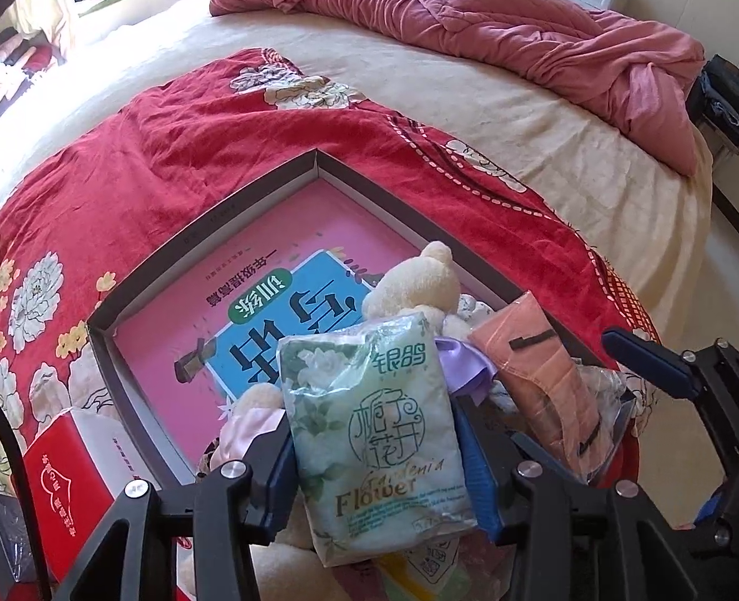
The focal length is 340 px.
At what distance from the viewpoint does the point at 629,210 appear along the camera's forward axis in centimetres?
29.2

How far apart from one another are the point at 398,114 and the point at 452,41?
0.27 meters

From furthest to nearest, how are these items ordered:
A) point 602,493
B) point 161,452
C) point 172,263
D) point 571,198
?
point 571,198 > point 172,263 > point 161,452 > point 602,493

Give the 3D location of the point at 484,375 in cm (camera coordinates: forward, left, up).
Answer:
(12.9, -4.6, -3.0)

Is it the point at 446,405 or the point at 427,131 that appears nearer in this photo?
the point at 446,405

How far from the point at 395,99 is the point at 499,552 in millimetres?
446

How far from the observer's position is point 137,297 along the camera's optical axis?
20.5 centimetres

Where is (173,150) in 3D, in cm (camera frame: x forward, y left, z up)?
(29.4, 20.9, 16.0)

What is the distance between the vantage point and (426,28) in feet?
1.45

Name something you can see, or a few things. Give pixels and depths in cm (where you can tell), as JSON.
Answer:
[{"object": "cream teddy bear", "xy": [416, 282], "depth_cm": 16.6}, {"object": "red-and-white carton", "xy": [72, 460]}, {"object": "small black box", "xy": [4, 544]}, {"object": "red floral blanket", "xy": [165, 148], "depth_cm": 29.8}, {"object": "shallow grey box", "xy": [327, 160], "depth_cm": 25.4}, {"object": "green tissue pack", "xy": [377, 427], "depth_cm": 9.8}]

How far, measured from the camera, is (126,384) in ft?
0.58

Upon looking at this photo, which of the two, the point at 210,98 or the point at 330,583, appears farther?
the point at 210,98

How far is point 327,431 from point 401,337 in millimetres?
38

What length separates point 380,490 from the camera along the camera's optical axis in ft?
0.30

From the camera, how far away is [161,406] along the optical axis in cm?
18.1

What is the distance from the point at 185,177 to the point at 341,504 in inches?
12.46

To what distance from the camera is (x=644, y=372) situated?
12.1 centimetres

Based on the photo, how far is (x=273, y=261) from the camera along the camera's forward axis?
23.5 centimetres
